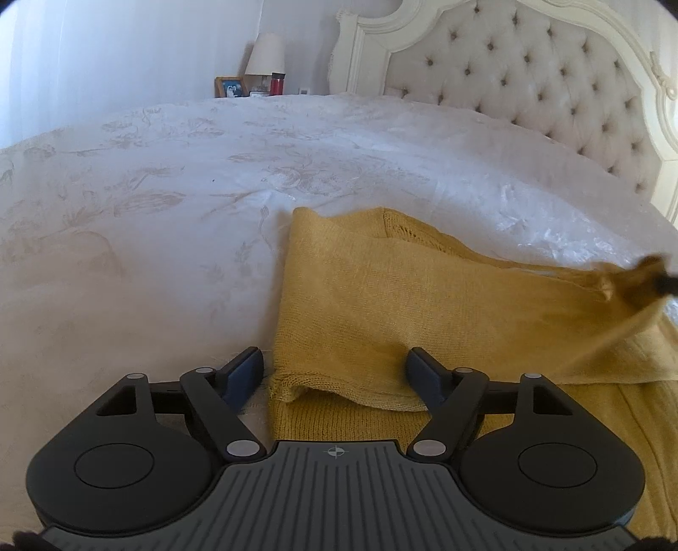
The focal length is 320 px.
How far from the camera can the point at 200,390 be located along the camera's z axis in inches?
3.11

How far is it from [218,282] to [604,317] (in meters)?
0.237

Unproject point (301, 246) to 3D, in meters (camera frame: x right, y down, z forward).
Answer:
(-0.019, -0.019, 0.156)

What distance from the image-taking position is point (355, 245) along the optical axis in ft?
0.533

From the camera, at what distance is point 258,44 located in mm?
1097

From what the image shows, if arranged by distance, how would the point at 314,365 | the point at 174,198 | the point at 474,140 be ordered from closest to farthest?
the point at 314,365 < the point at 174,198 < the point at 474,140

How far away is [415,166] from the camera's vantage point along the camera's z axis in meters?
0.390

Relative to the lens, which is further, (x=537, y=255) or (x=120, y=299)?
(x=537, y=255)

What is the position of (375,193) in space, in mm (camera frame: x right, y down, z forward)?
(32, -79, 261)

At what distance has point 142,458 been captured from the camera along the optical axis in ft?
0.164

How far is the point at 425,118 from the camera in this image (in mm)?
831

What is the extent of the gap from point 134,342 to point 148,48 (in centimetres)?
134.0

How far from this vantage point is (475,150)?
0.666 metres

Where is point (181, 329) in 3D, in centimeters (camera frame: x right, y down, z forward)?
(-6.1, 1.7, 11.0)

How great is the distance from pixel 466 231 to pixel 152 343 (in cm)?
23.0

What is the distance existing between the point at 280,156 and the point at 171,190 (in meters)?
0.137

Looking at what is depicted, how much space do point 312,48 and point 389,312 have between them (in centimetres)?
156.9

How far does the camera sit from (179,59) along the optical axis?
929mm

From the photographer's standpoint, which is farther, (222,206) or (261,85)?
(261,85)

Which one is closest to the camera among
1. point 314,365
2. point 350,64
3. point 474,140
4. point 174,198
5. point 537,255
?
point 314,365

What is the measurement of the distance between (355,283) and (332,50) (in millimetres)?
1491

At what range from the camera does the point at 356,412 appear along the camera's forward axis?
0.102 metres
